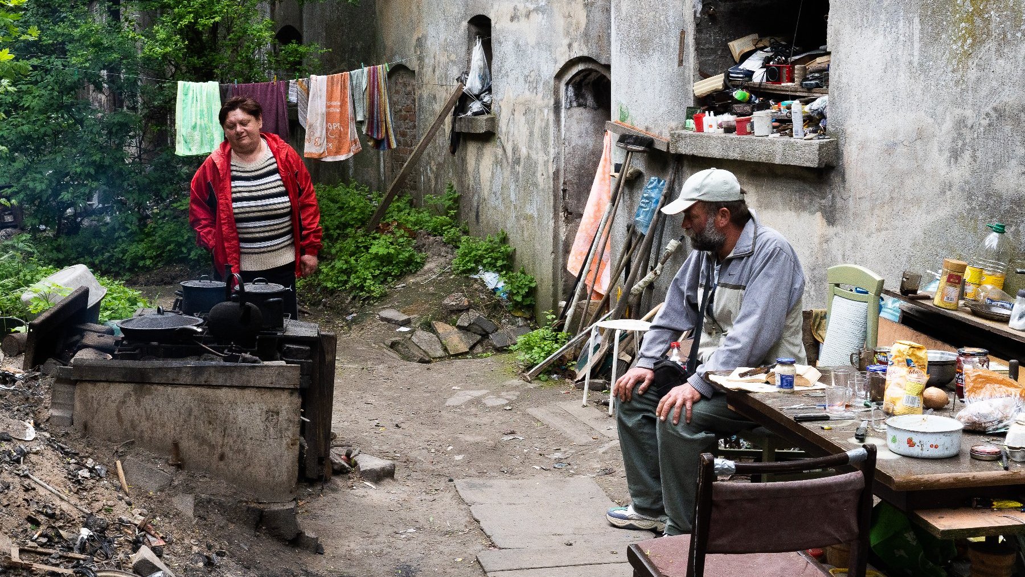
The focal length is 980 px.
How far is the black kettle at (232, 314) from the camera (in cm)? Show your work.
Edges: (238, 274), (214, 338)
Actual span ≈ 32.2 cm
Apparent span = √((238 - 214)² + (338 - 274)²) = 68 px
Distance = focal length · actual span / apparent span = 980 · 32.2 / 68 = 464.1 cm
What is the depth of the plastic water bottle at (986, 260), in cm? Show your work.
Edges: (997, 223), (975, 298)
Actual span ≈ 35.3 cm
Apparent span = √((997 - 975)² + (298 - 223)²) = 78 px
Distance = focal length · actual span / apparent span = 980 · 35.3 / 78 = 443.5 cm
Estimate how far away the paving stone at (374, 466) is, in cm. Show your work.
Edges: (353, 458), (394, 470)
Actual span ≈ 25.8 cm
Apparent span = √((394 - 353)² + (470 - 458)²) = 43 px
Distance = focal length · actual span / apparent span = 980 · 25.8 / 43 = 588.0 cm
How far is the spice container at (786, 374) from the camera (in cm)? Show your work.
Edges: (786, 357), (784, 391)
Actual span ≈ 12.9 cm
Apparent span = √((786 - 784)² + (391 - 357)²) = 34 px
Distance = focal length · actual span / apparent span = 980 · 12.9 / 34 = 371.8 cm
